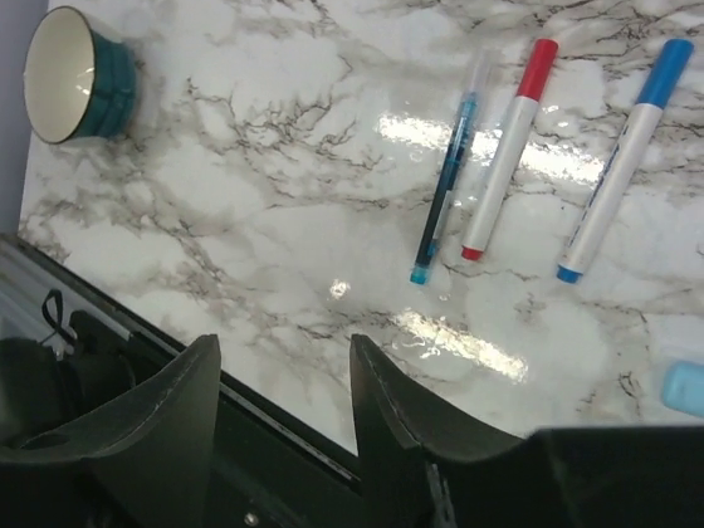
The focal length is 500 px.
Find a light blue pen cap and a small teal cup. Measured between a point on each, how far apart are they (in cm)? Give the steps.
Light blue pen cap: at (676, 50), depth ≈ 22.8 cm
Small teal cup: at (79, 72), depth ≈ 43.0 cm
Offset in the image plane ≈ 38.0 cm
Depth offset = 43.0 - 22.8 = 20.2 cm
Straight-line distance = sqrt(offset in the image plane^2 + depth offset^2) = sqrt(38.0^2 + 20.2^2) = 43.0 cm
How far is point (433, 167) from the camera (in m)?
0.30
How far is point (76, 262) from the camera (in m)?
0.53
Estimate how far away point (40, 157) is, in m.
0.56
